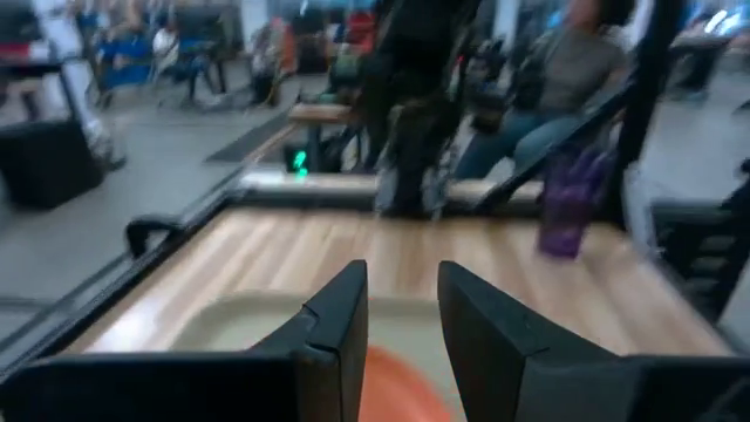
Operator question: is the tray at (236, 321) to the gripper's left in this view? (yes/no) Yes
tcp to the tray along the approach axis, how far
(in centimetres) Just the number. 28
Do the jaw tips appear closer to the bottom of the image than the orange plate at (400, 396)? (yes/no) No
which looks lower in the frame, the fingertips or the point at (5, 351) The point at (5, 351)
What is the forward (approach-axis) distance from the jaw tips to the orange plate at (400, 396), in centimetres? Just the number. 17
